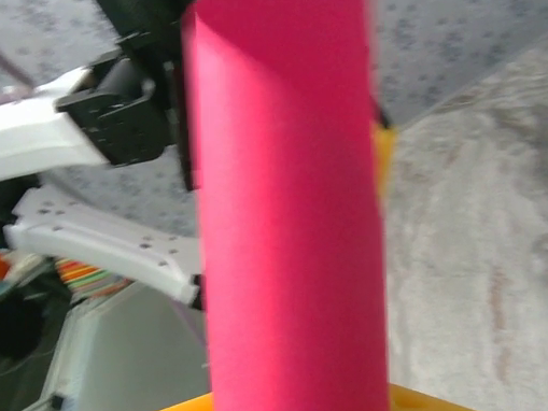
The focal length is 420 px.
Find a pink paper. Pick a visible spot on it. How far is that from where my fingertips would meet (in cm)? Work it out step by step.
Where the fingertips would meet: at (306, 403), depth ≈ 9.3 cm
Pink paper: at (277, 72), depth ≈ 5.1 cm
Forward = object depth − fingertip depth = 5.1 − 9.3 = -4.2 cm
Right of the fingertips ≈ -0.4 cm
Down from the fingertips ≈ -5.6 cm
Distance = √(forward² + right² + down²) = √((-4.2)² + (-0.4)² + (-5.6)²) = 7.0 cm
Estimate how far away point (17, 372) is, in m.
2.640
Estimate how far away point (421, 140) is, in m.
0.627
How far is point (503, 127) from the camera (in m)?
0.550
